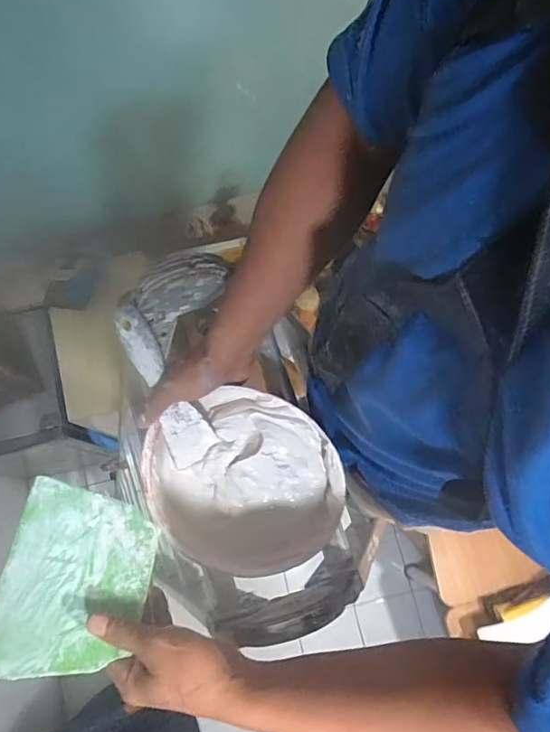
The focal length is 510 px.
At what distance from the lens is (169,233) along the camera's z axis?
1.863m

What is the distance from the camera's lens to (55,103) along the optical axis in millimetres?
1561

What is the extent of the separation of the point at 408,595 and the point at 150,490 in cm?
217.4

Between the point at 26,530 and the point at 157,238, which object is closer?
the point at 26,530

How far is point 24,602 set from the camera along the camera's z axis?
16.26 inches

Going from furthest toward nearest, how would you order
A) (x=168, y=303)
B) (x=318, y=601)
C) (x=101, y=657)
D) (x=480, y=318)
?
(x=168, y=303) → (x=318, y=601) → (x=101, y=657) → (x=480, y=318)

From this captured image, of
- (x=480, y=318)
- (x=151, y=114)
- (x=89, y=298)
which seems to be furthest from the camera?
(x=151, y=114)

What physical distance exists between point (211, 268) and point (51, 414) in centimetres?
150.1

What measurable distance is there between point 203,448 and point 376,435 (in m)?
0.215

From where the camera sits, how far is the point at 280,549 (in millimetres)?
537

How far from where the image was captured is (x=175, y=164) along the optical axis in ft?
6.707

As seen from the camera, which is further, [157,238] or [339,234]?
[157,238]

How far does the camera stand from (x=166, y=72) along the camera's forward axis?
163.6 centimetres

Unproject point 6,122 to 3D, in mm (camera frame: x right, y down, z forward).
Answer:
(-765, -689, 1494)

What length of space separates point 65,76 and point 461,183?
1.542m

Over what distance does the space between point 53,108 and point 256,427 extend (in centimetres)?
143.6

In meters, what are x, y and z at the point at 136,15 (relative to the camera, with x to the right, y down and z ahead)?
(-0.357, -0.889, 1.372)

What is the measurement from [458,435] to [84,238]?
186.8 cm

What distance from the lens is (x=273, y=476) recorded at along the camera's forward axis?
1.812 ft

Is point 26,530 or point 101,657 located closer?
point 101,657

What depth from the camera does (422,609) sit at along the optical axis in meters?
2.283

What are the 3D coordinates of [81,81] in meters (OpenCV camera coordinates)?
(-0.558, -0.814, 1.528)

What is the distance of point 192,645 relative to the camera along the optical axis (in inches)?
15.13
